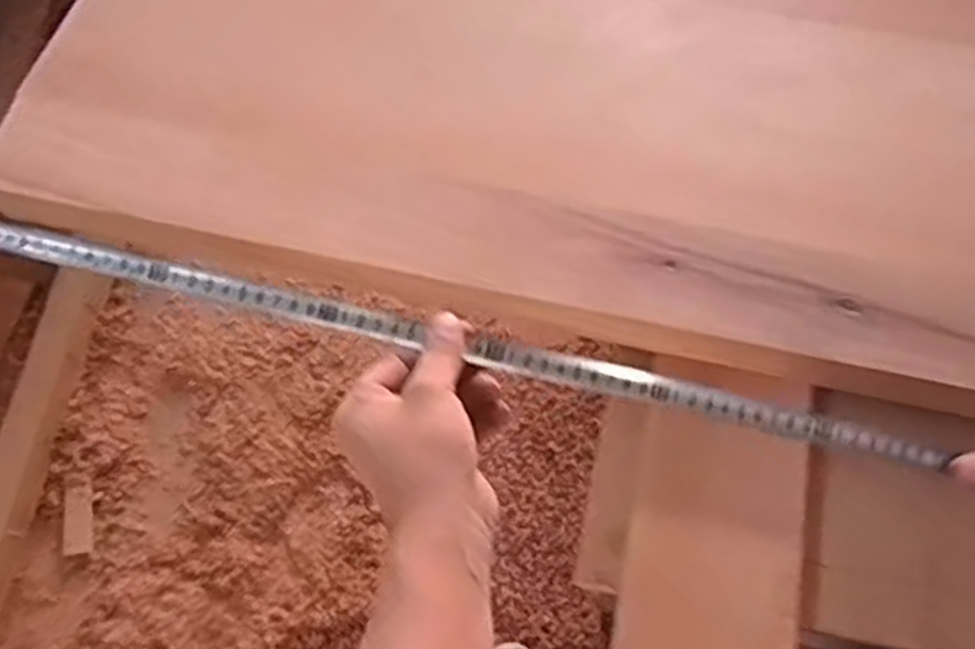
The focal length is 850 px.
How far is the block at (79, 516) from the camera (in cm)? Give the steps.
Opposite edges: (77, 485), (77, 556)
Physical size ≈ 12.8 cm
Size in the image = 556 - 485 = 71 px
Depth = focal length × physical size / size in the image = 850 × 12.8 / 71 = 153.2 cm
